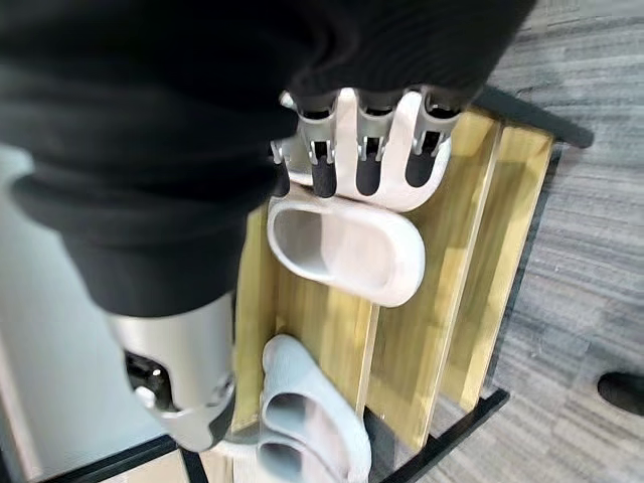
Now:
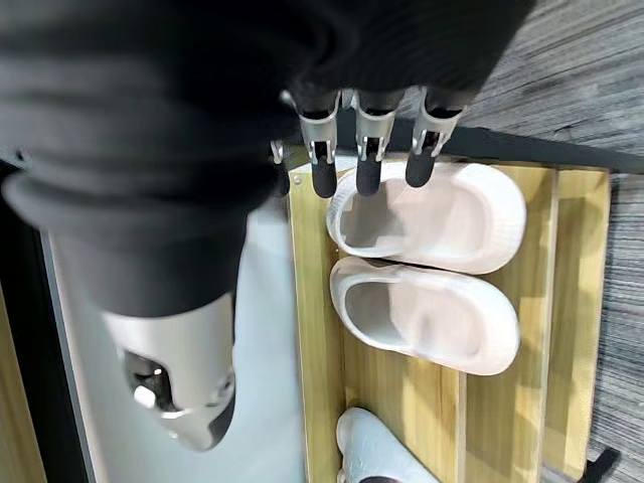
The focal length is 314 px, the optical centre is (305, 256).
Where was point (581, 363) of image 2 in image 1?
[490, 315]
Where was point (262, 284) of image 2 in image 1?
hidden
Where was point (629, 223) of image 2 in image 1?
[560, 195]
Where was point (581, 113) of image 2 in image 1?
[545, 75]
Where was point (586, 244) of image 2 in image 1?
[516, 209]
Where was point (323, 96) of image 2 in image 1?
on the gripper
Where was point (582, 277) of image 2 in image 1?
[506, 239]
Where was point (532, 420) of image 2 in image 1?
[437, 354]
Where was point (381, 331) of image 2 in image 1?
[310, 262]
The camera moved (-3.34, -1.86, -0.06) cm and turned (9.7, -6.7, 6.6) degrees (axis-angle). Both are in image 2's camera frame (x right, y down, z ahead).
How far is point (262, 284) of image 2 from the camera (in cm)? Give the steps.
Same point in image 1: hidden, so can't triangulate
Estimated depth ≈ 45.0 cm
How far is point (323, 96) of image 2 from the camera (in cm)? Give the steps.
Same point in image 1: it moves with the camera, so can't triangulate
Estimated depth ≈ 10.9 cm
